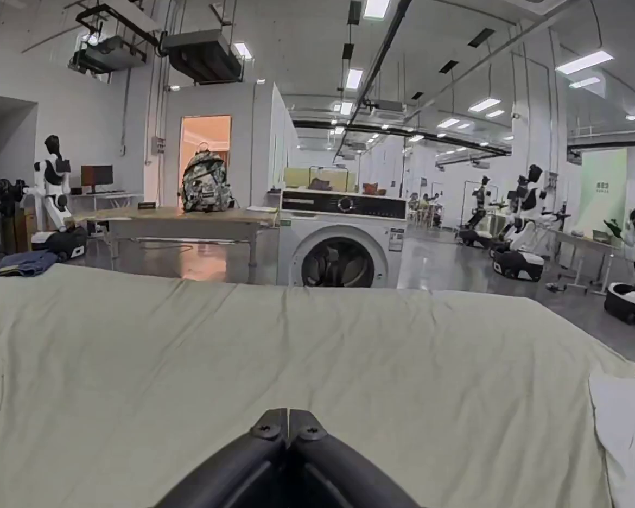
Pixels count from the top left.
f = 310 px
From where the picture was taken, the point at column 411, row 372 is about 47.9 centimeters away.
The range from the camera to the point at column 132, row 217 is 115.2 centimeters.
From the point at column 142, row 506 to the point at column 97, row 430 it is 13.2 centimeters.
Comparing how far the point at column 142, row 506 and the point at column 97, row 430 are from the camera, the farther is the point at column 97, row 430.
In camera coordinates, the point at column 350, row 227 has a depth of 140.1 centimeters.
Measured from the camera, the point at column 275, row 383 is 42.9 centimeters away.
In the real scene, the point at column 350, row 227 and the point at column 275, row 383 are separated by 104.4 centimeters, point to point.
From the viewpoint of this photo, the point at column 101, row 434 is 26.7 centimeters away.
